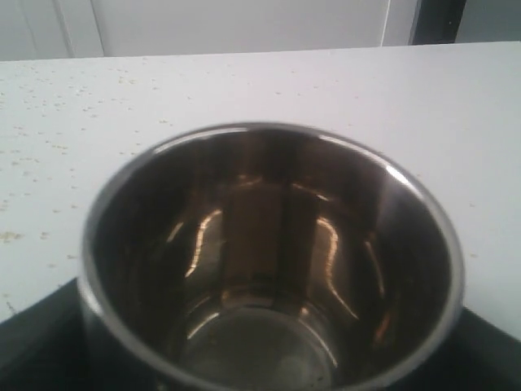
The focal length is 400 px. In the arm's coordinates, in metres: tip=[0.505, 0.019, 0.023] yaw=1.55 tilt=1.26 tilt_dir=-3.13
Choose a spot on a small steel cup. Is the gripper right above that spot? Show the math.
Small steel cup: at (268, 270)
Going straight down, the gripper lands at: (263, 341)
Error right in the picture ≈ 0.004 m
Error up in the picture ≈ -0.008 m, ignoring height (the point only appears above the landing spot because of the viewpoint)
Picture right, in the arm's axes = (cos(yaw), sin(yaw)) = (cos(1.55), sin(1.55)) = (0.021, 1.000)
Picture up, in the arm's axes = (-sin(yaw), cos(yaw)) = (-1.000, 0.021)
Move = error right × picture right + error up × picture up = 0.004 × (0.021, 1.000) + (-0.008) × (-1.000, 0.021) = (0.008, 0.004) m
Goal = tip + move = (0.505, 0.019) + (0.008, 0.004) = (0.513, 0.023) m
Distance to move = √(0.008² + 0.004²) = 0.009 m
Lined up (within 0.02 m)? 0.009 < 0.02, so yes
